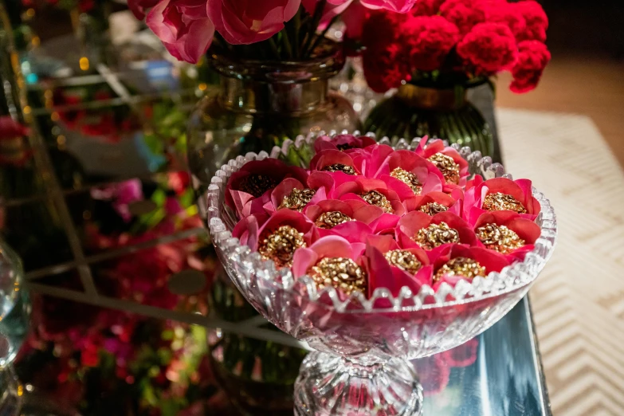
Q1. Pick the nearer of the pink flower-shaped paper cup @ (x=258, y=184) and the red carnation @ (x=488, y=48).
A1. pink flower-shaped paper cup

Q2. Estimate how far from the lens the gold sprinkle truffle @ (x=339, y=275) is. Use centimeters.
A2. 50.5

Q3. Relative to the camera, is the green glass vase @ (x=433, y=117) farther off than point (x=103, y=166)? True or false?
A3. false

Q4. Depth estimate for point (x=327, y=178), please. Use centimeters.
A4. 57.3

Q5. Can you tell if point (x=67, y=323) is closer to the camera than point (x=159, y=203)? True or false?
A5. true

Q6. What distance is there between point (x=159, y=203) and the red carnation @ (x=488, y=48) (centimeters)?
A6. 37.2

